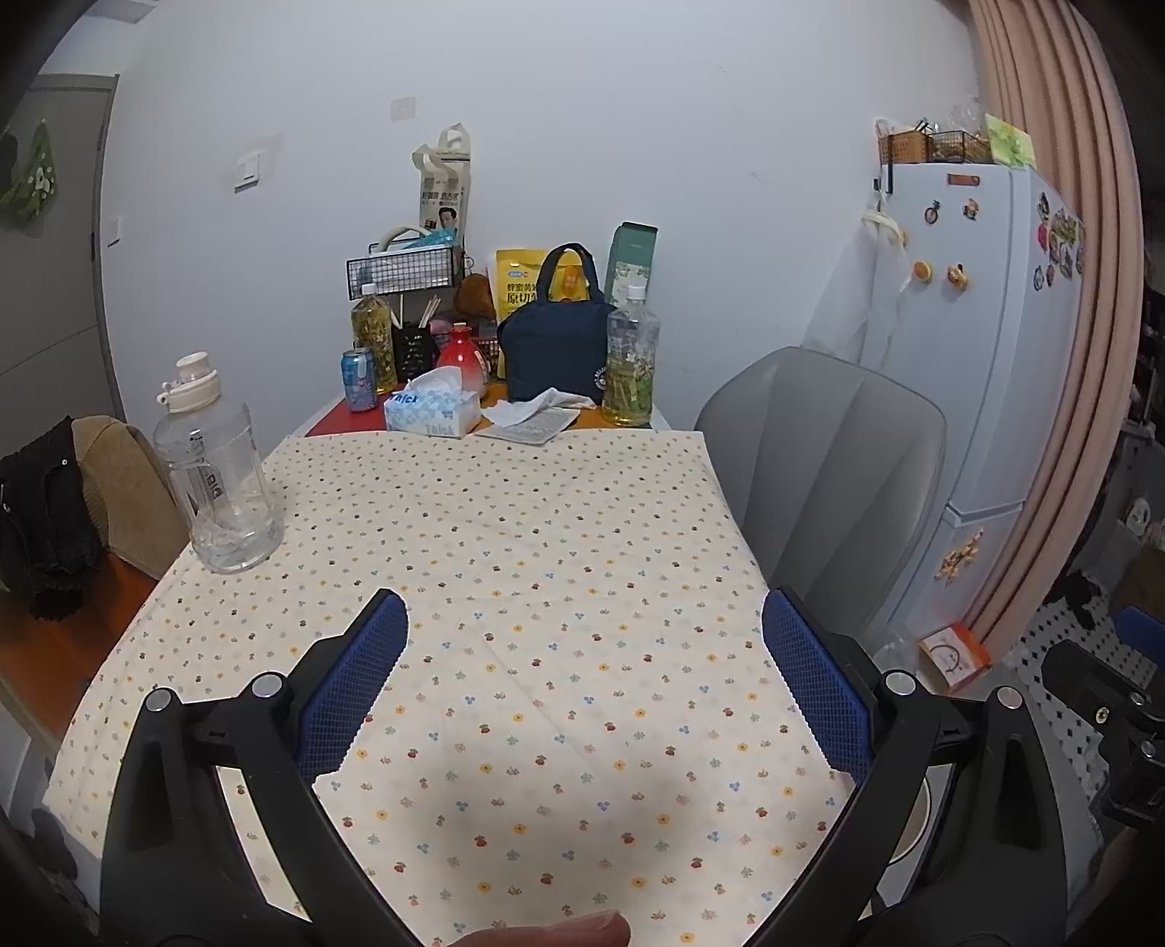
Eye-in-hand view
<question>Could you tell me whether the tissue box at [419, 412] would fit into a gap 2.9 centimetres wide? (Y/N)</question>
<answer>N.</answer>
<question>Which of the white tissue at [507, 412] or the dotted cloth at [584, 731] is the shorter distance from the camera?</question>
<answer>The dotted cloth.</answer>
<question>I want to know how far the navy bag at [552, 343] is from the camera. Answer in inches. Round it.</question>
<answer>Approx. 30 inches.</answer>
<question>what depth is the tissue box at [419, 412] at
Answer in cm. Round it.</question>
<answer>Approx. 66 centimetres.</answer>
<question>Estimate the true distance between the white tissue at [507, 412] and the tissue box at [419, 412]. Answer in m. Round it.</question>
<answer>Approx. 0.17 metres.</answer>
